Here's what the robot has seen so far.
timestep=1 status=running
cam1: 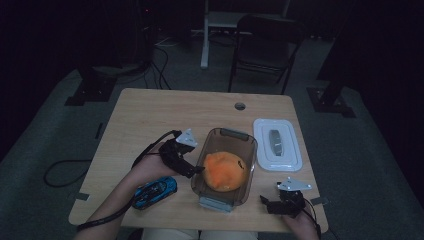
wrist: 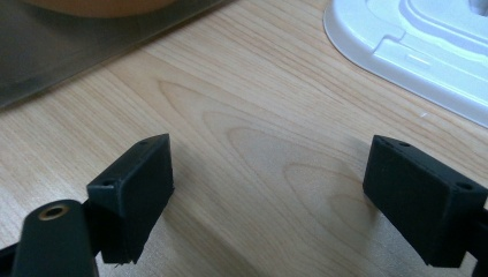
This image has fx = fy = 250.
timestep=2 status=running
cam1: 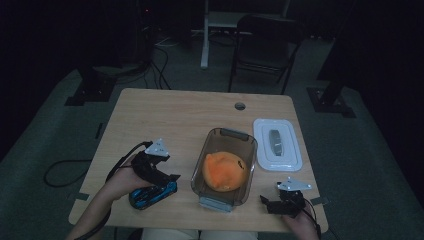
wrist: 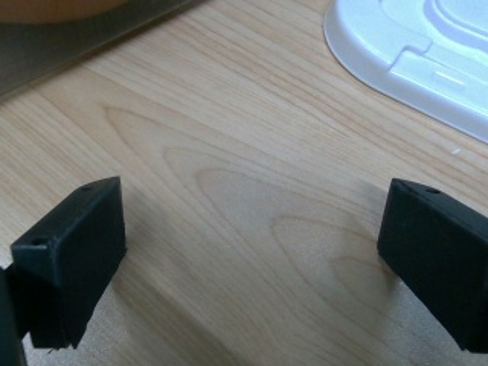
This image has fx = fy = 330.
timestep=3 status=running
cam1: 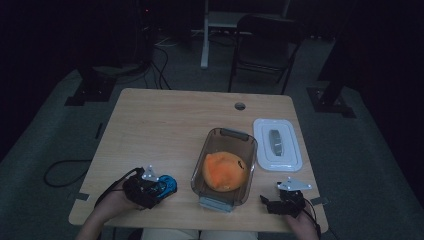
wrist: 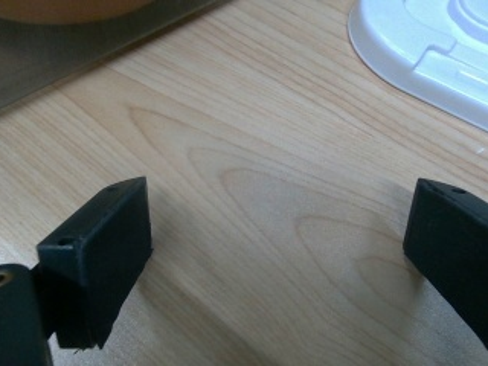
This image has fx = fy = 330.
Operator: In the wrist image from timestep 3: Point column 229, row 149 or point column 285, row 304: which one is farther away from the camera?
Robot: point column 229, row 149
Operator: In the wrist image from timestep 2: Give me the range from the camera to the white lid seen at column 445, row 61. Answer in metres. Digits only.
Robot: 0.129
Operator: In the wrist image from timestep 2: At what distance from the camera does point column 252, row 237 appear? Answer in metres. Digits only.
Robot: 0.103
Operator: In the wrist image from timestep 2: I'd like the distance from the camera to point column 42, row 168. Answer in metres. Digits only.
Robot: 0.109
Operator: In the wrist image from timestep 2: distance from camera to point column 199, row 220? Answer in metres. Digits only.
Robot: 0.104
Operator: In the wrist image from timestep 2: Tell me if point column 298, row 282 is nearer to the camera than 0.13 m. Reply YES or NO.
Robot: YES
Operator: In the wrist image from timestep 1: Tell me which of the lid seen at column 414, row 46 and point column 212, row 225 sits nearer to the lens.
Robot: point column 212, row 225
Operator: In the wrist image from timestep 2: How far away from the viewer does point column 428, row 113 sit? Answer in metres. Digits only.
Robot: 0.130
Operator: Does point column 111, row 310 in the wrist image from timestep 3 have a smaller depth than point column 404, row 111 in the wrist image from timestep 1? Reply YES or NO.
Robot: YES
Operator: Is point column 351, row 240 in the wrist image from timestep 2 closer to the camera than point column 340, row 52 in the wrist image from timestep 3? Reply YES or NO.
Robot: YES
